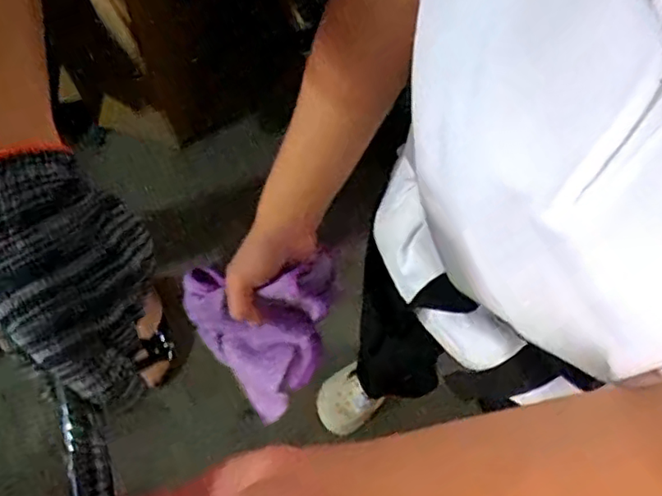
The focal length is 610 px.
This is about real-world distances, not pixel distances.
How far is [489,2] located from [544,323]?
17.3cm

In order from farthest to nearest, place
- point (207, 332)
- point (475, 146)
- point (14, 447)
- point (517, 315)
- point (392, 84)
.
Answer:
point (14, 447) → point (207, 332) → point (392, 84) → point (517, 315) → point (475, 146)

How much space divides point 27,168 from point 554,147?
0.812 feet

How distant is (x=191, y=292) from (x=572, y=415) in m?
0.33

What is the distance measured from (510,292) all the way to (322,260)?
22.9cm

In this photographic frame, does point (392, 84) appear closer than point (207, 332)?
Yes

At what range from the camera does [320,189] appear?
0.51 metres

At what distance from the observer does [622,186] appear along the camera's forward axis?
250 millimetres

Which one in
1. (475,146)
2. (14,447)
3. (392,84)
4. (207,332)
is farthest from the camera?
(14,447)

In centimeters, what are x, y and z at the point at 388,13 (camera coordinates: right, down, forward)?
(4.2, -17.3, 45.0)

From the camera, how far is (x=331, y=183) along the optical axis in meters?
0.51

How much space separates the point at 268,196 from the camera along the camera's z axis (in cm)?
51.4

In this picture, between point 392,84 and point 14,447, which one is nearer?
point 392,84

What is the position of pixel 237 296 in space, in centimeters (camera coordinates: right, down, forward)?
(-7.9, 4.0, 51.2)

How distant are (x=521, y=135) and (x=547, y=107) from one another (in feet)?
0.06

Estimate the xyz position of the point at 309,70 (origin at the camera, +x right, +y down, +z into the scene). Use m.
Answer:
(-0.017, -0.140, 0.478)

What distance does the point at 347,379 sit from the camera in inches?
48.52

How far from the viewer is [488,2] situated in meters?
0.26

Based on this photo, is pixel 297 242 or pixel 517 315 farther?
pixel 297 242

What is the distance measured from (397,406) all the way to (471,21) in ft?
3.41

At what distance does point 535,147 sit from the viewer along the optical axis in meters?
0.27

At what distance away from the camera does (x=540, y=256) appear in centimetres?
30.7

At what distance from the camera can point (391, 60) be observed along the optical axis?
46.9cm
